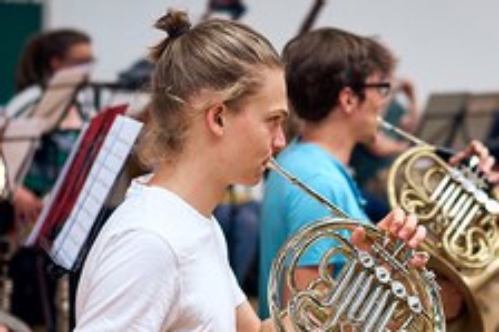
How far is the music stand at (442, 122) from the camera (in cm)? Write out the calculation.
Opposite edges: (453, 91), (432, 145)
Actual size ≈ 28.1 cm
Apparent size = √((453 − 432)² + (145 − 91)²) = 58 px
Focal length ≈ 1340 px
Depth = focal length × actual size / apparent size = 1340 × 28.1 / 58 = 649.2 cm
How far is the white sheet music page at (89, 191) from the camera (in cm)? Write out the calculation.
Opposite edges: (132, 118), (58, 266)
Actual size ≈ 34.3 cm
Apparent size = √((132 − 58)² + (266 − 118)²) = 165 px
Depth = focal length × actual size / apparent size = 1340 × 34.3 / 165 = 278.6 cm
